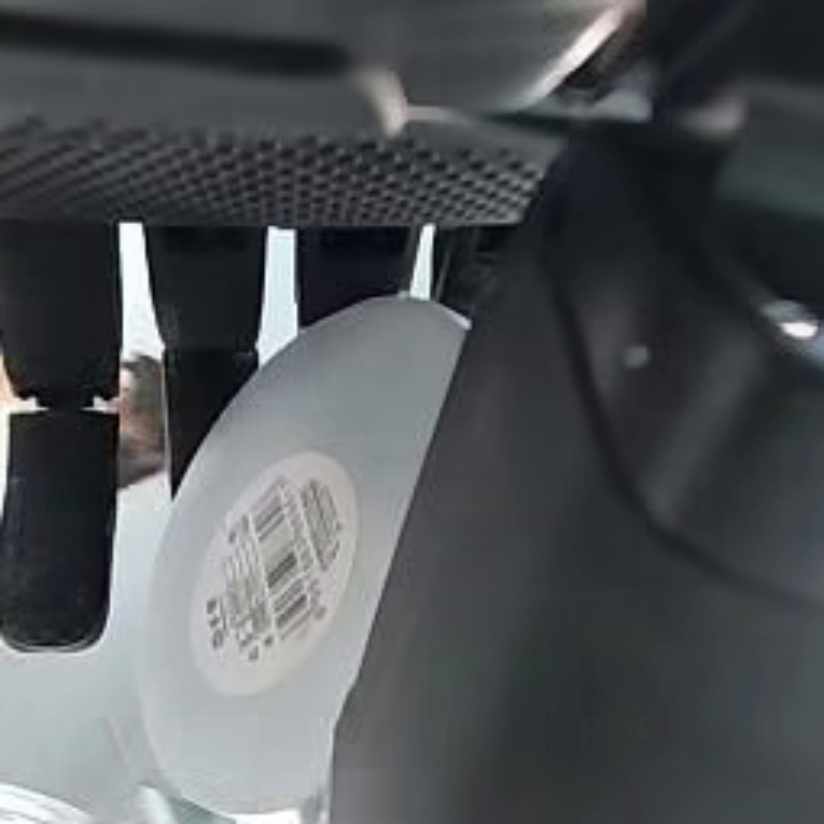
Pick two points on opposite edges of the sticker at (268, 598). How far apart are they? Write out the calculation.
True size ≈ 3.1 cm
Endpoints: (245, 691), (305, 453)
Apparent size = √((305 − 245)² + (691 − 453)²) = 245 px
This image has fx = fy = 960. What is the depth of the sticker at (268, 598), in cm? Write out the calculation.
Depth = focal length × true size / apparent size = 960 × 3.1 / 245 = 12.1 cm
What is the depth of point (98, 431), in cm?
14.1
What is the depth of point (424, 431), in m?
0.107
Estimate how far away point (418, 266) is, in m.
0.147
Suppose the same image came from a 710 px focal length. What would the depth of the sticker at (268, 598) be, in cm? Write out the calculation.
Depth = focal length × true size / apparent size = 710 × 3.1 / 245 = 9.0 cm
